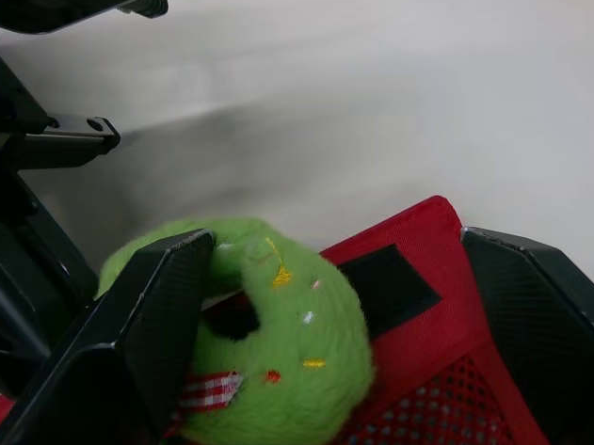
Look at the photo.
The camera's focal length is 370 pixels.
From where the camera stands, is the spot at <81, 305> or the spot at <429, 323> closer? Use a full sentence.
The nearer to the camera, of the spot at <81, 305> and the spot at <429, 323>, is the spot at <81, 305>.
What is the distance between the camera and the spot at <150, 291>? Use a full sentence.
The spot at <150, 291> appears at a camera distance of 6.5 cm.
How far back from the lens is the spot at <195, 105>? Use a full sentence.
The z-distance from the camera to the spot at <195, 105> is 16.9 cm.
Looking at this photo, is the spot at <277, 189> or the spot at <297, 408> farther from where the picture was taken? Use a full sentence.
Between the spot at <277, 189> and the spot at <297, 408>, the object deeper in the scene is the spot at <277, 189>.
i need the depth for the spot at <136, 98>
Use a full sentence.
From the viewpoint of this photo, the spot at <136, 98> is 16.7 cm away.
